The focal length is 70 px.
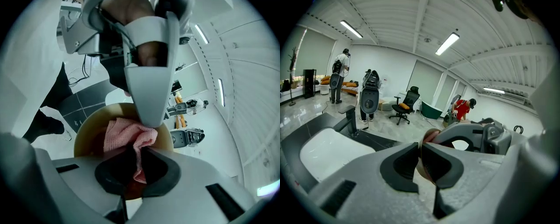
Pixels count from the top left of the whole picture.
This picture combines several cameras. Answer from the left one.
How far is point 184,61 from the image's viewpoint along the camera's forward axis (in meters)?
2.68

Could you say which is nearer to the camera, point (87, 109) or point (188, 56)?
point (87, 109)

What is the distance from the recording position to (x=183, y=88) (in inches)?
136.92

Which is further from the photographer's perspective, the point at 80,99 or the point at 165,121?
the point at 165,121

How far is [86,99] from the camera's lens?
0.933 ft

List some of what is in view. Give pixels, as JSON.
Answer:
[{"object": "bowl", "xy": [91, 127]}, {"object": "pink cloth", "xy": [125, 130]}]

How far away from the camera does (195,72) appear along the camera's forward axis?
271.4 centimetres

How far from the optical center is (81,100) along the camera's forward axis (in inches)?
10.44

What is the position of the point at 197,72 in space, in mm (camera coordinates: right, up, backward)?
(3018, 2044, -2664)

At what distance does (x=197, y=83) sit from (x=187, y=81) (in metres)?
0.58

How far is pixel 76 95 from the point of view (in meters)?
0.25

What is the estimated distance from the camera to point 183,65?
276.7cm

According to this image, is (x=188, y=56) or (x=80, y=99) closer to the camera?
(x=80, y=99)

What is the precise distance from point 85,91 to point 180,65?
4.20m

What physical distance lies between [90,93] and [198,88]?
466.2 cm

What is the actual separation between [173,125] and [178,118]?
1.470 ft

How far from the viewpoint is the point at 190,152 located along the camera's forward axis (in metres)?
2.11

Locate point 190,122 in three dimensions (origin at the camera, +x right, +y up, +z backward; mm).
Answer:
(2882, -582, -3410)
